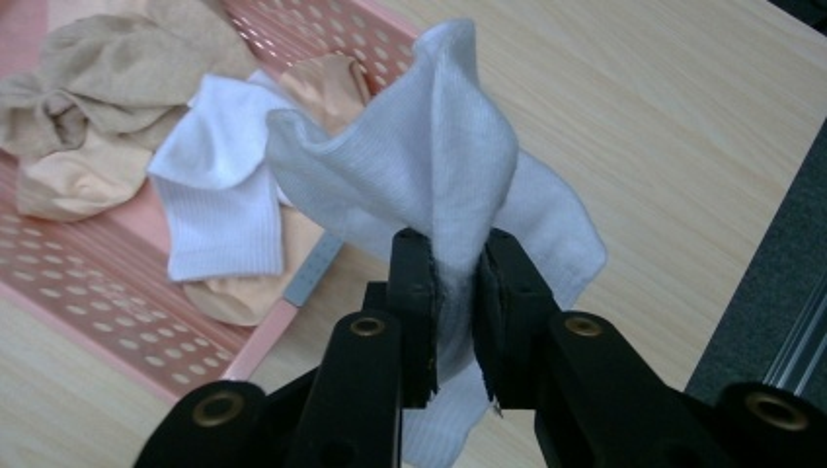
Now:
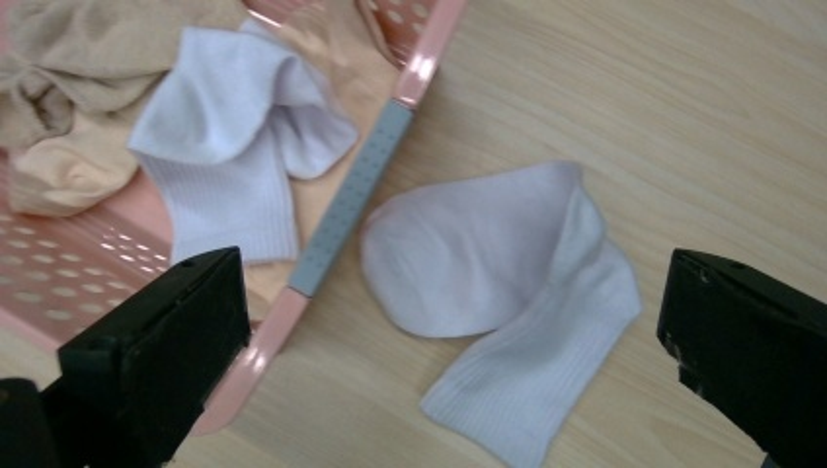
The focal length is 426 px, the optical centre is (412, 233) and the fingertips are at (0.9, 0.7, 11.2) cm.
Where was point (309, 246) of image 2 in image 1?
[303, 266]
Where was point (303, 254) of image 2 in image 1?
[294, 272]
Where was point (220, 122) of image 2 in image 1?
[227, 155]
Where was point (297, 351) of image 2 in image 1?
[274, 356]
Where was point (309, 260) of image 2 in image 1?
[301, 278]
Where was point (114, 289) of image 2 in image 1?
[116, 291]
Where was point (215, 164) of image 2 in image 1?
[218, 190]
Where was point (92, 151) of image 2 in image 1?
[102, 165]
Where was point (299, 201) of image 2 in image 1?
[286, 225]
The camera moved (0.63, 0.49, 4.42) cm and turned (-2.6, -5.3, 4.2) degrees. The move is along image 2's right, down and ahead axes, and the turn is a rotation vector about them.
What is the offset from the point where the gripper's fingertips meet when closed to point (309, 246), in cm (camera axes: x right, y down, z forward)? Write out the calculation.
Same point in image 1: (303, 266)
Lens distortion: small
With the camera's turn undone = (303, 266) rotated by (2.6, 5.3, -4.2) degrees = (346, 252)
Disparity in x = 346 - 309 = 37 px
Pixels from centre = 346 - 412 = -66 px
Depth = (focal length * move right - pixels from centre * move ahead) / disparity = (426 * 0.63 - (-66) * 4.42) / 37 = (268.38 - (-291.72)) / 37 = 560.1 / 37 = 15.1 cm
Right of the camera = (x - centre x) * depth / focal length = (309 - 412) * 15.1 / 426 = -3.7 cm
Down from the camera = (y - centre y) * depth / focal length = (246 - 233) * 15.1 / 426 = 0.5 cm
Offset = (right, down, depth) - fingertips = (-3.7, 0.5, 15.1) - (0.9, 0.7, 11.2) = (-4.6, -0.2, 3.9) cm
Is that point where the fingertips would close? no
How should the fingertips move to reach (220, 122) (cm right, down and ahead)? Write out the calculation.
Same point in image 1: (227, 155)
Lens distortion: small
With the camera's turn undone = (227, 155) rotated by (2.6, 5.3, -4.2) degrees = (265, 150)
Disparity in x = 265 - 220 = 45 px
Pixels from centre = 265 - 412 = -147 px
Depth = (focal length * move right - pixels from centre * move ahead) / disparity = (426 * 0.63 - (-147) * 4.42) / 45 = (268.38 - (-649.74)) / 45 = 918.12 / 45 = 20.4 cm
Right of the camera = (x - centre x) * depth / focal length = (220 - 412) * 20.4 / 426 = -9.2 cm
Down from the camera = (y - centre y) * depth / focal length = (122 - 233) * 20.4 / 426 = -5.3 cm
Offset = (right, down, depth) - fingertips = (-9.2, -5.3, 20.4) - (0.9, 0.7, 11.2) = (-10.1, -6.0, 9.2) cm
Is that point where the fingertips would close? no
